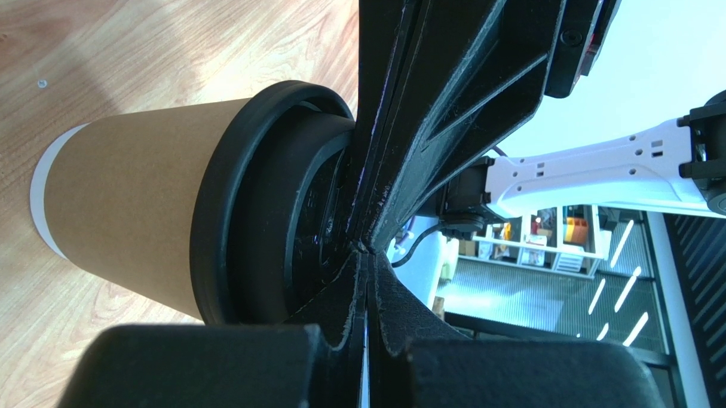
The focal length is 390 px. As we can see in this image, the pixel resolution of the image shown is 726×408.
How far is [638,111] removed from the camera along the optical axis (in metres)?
0.69

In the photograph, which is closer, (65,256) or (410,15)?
(410,15)

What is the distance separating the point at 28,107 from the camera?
13.4 cm

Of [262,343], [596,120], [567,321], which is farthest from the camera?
[567,321]

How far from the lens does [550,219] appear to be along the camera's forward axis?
444.5cm

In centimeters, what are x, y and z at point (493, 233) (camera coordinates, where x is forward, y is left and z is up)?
(454.6, -154.3, -34.7)

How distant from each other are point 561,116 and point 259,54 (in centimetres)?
66.6

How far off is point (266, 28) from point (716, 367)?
4.06 m

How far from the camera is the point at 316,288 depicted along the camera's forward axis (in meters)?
0.11

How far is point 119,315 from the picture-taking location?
0.17 metres

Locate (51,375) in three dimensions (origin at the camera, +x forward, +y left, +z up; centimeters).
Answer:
(15.0, 12.1, -6.6)

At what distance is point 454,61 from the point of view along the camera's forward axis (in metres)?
0.09

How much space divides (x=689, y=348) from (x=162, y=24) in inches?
169.96

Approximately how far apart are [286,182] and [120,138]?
6.5 cm

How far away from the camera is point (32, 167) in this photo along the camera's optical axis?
137 millimetres

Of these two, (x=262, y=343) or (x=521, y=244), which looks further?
(x=521, y=244)

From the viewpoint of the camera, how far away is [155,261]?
0.11 m
